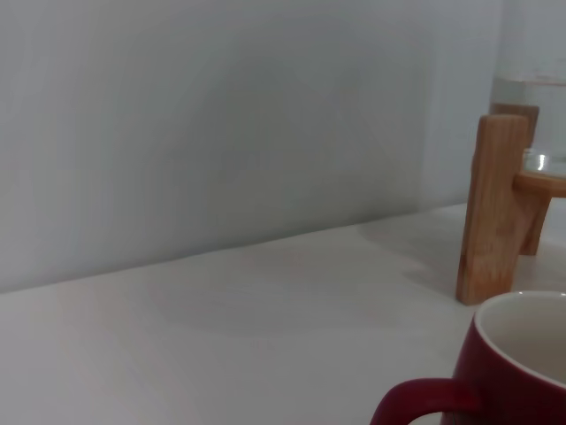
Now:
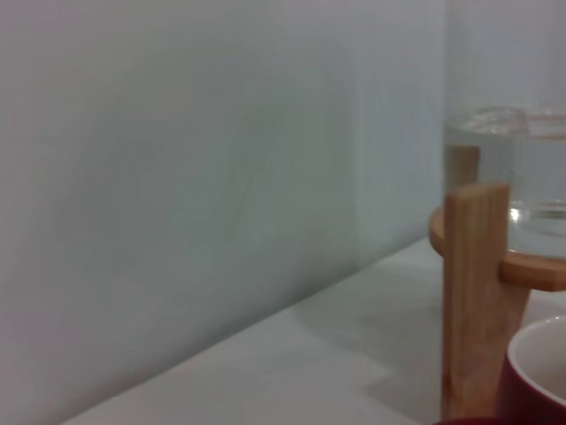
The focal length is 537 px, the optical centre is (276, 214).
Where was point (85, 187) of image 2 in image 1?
[223, 97]
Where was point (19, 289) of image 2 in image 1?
[171, 160]
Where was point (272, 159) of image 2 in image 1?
[358, 104]
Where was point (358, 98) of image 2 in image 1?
[436, 67]
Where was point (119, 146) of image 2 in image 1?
[250, 72]
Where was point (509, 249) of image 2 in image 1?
[524, 169]
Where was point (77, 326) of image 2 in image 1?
[202, 197]
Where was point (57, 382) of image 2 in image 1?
[183, 234]
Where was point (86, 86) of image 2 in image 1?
[235, 24]
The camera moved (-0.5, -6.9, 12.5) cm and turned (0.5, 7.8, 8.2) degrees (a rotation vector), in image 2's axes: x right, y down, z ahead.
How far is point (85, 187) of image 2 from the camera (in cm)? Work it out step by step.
Same point in image 1: (223, 97)
Lens distortion: small
Without the rotation = (223, 97) rotated by (-0.5, -7.8, -8.2) degrees = (132, 113)
Parallax in y = 113 - 187 = -74 px
Pixels from centre = 113 - 214 = -101 px
Depth = (focal length * move down - pixels from centre * move ahead) / parallax = (537 * (-6.9) - (-101) * 12.5) / (-74) = (-3705.3 - (-1262.5)) / (-74) = -2442.8 / (-74) = 33.0 cm
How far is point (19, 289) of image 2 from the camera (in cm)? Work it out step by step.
Same point in image 1: (171, 160)
Lens distortion: small
Without the rotation = (171, 160) rotated by (-0.5, -7.8, -8.2) degrees = (86, 184)
Parallax in y = 184 - 289 = -105 px
Pixels from centre = 184 - 214 = -30 px
Depth = (focal length * move down - pixels from centre * move ahead) / parallax = (537 * (-6.9) - (-30) * 12.5) / (-105) = (-3705.3 - (-375)) / (-105) = -3330.3 / (-105) = 31.7 cm
